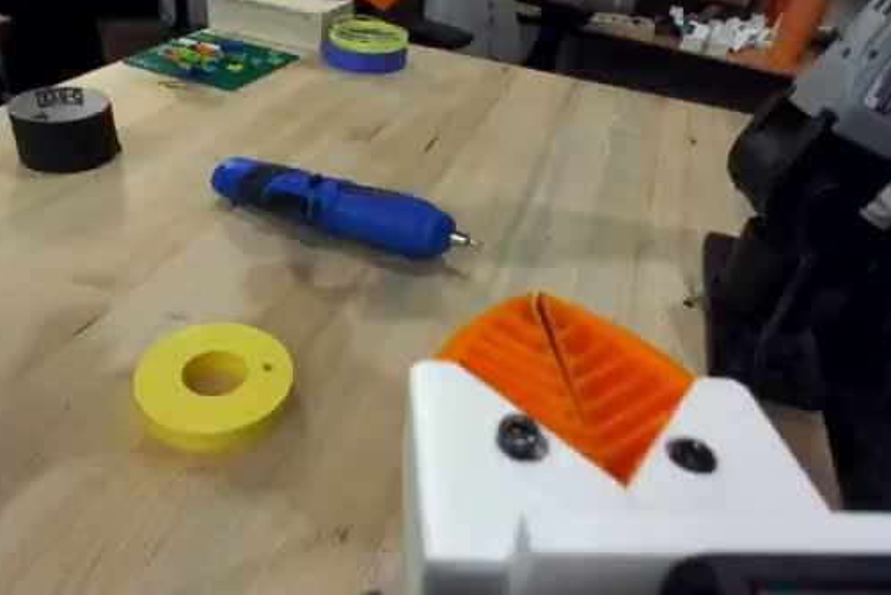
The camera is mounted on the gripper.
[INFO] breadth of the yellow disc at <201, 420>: 8.5 centimetres
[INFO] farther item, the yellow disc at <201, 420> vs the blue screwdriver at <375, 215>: the blue screwdriver
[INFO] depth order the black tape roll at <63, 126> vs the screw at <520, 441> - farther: the black tape roll
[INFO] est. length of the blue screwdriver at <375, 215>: 21.6 centimetres
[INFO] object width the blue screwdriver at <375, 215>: 4.3 centimetres
